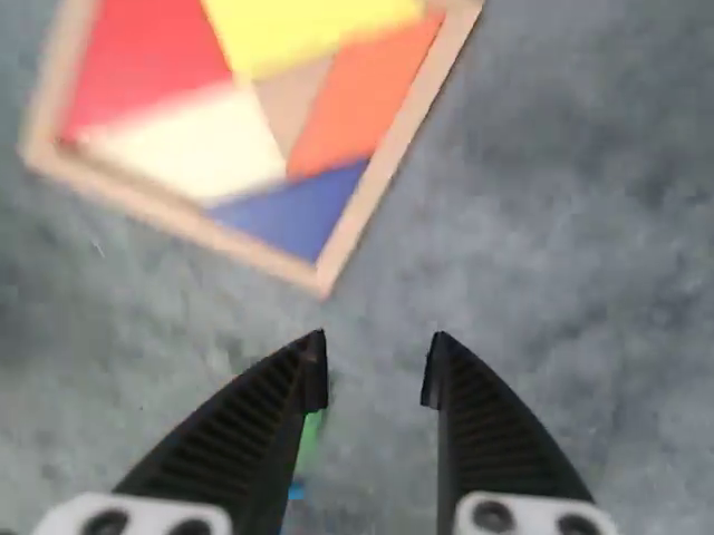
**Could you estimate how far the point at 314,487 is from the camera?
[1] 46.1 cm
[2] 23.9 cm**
[2] 23.9 cm

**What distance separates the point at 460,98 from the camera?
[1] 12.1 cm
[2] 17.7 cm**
[2] 17.7 cm

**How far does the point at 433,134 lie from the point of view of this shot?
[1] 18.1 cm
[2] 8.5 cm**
[1] 18.1 cm

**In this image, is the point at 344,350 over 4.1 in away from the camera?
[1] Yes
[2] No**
[1] Yes

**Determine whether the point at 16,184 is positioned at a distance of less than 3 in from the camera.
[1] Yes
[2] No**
[2] No

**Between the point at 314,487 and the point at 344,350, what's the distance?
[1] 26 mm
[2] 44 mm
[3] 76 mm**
[3] 76 mm

